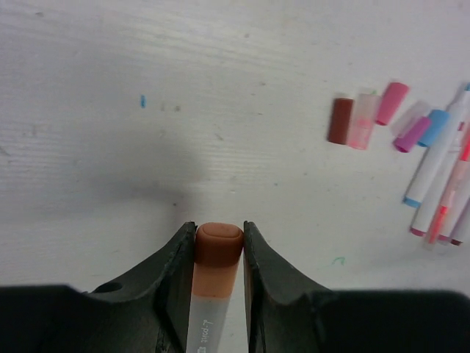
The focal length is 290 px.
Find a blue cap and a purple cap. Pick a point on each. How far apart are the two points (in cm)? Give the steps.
Blue cap: pixel (439, 117), depth ≈ 23.0 cm
Purple cap: pixel (408, 137), depth ≈ 22.4 cm
Offset in the image plane ≈ 3.4 cm
Depth offset = 23.0 − 22.4 = 0.6 cm
Distance = √(offset in the image plane² + depth offset²) = √(3.4² + 0.6²) = 3.5 cm
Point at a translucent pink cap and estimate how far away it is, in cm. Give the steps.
Pixel: (393, 95)
Opposite edges: (377, 123), (401, 83)
Size in the image = √((401 − 377)² + (123 − 83)²) = 47 px
Real size ≈ 3.2 cm
Depth = focal length × real size / size in the image = 290 × 3.2 / 47 = 19.7 cm
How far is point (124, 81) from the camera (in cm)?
14.1
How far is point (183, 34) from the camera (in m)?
0.144
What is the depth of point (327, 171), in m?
0.215
